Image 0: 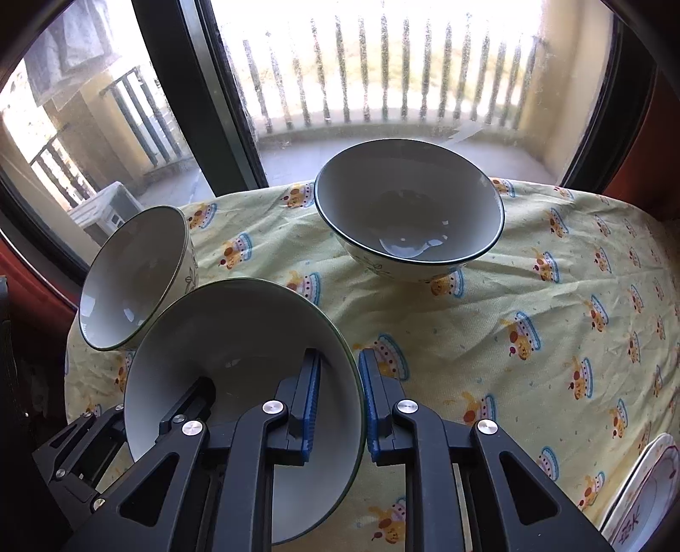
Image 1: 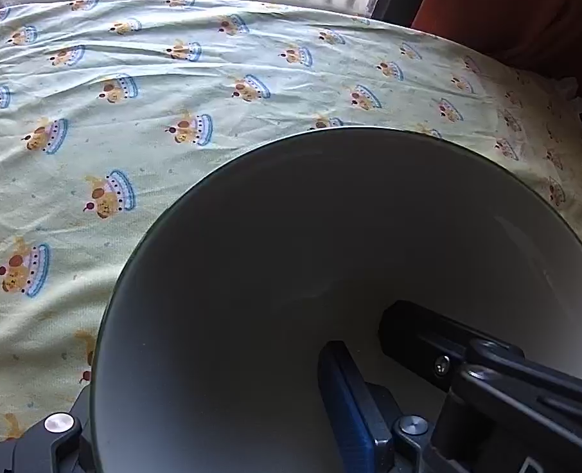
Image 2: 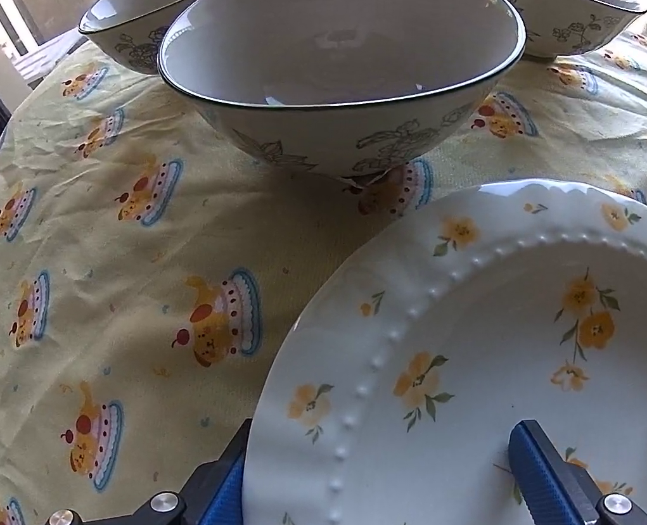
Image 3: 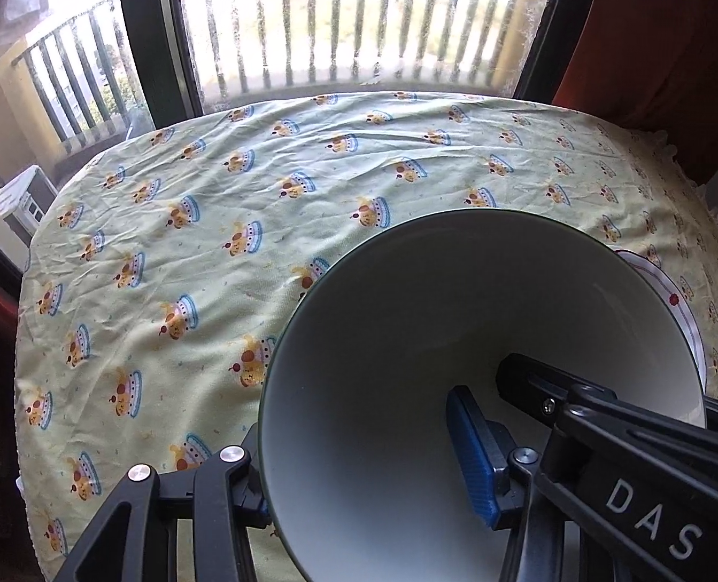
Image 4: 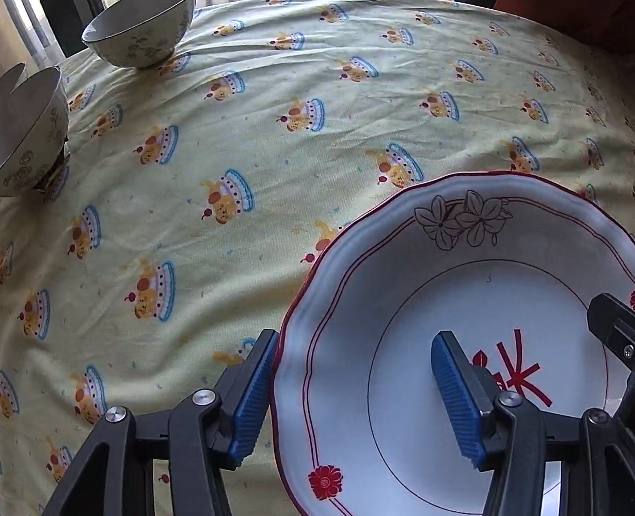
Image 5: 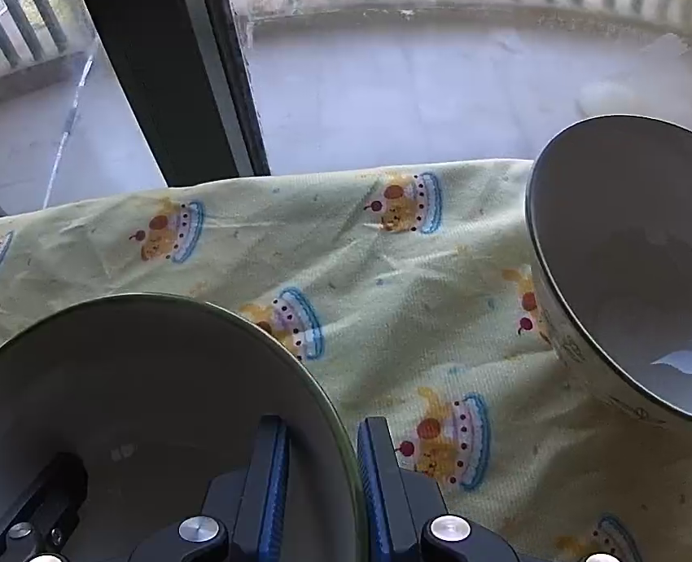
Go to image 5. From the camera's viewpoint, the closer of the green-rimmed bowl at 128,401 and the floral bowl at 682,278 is the green-rimmed bowl.
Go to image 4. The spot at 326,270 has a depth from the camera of 112 mm.
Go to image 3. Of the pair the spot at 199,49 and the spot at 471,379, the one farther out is the spot at 199,49.
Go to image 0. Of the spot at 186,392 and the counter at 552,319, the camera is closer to the spot at 186,392.
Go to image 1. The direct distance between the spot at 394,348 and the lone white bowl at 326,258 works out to 36 mm.
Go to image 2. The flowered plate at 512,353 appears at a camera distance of 113 mm.
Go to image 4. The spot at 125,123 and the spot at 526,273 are 312 mm apart.
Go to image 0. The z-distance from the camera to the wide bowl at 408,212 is 196 mm.
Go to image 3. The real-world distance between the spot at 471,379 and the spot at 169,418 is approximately 202 mm.
